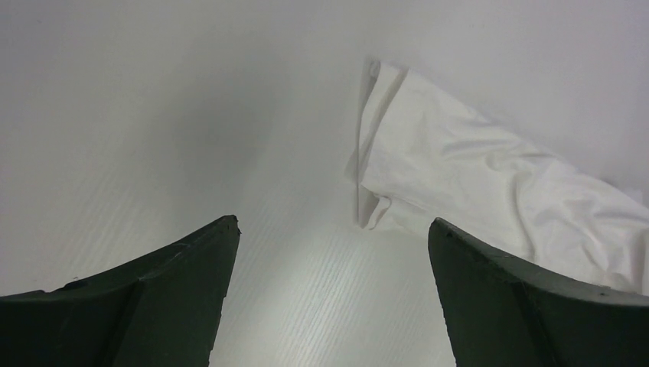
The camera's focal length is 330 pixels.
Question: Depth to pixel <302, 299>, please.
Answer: About 279mm.

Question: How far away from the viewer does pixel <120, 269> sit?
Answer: About 88mm.

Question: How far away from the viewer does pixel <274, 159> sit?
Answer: About 270mm.

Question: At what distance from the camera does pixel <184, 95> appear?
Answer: About 248mm.

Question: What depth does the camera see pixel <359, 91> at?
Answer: About 294mm.

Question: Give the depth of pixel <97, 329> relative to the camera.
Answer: About 62mm.

